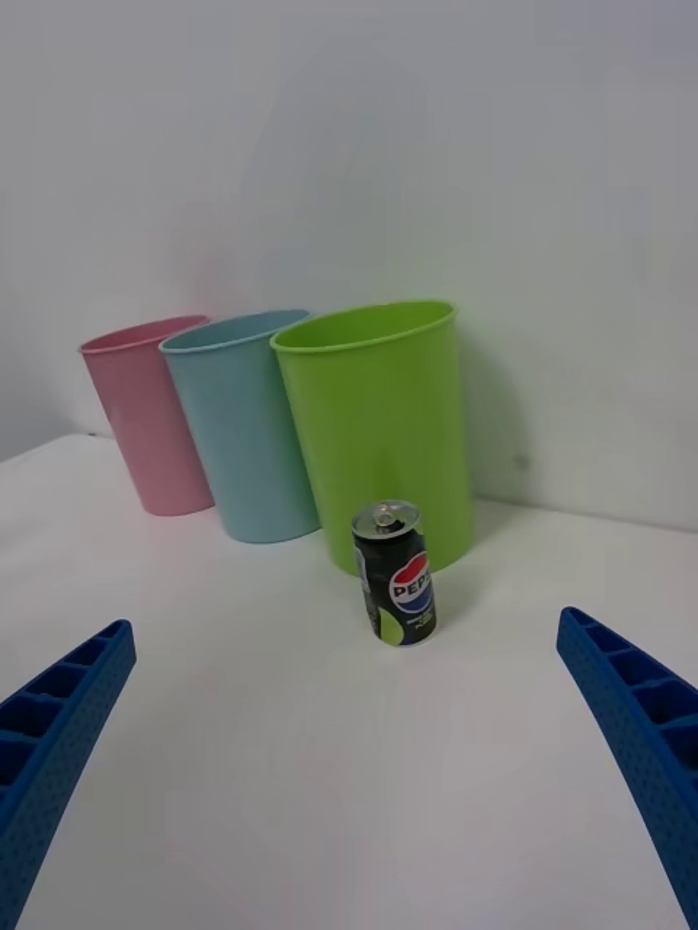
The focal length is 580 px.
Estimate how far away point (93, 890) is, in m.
0.314
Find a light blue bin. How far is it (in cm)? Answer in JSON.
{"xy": [250, 426], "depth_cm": 56.8}
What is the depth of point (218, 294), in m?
0.729
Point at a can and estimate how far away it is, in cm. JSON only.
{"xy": [396, 574], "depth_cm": 41.3}
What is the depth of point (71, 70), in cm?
69.9
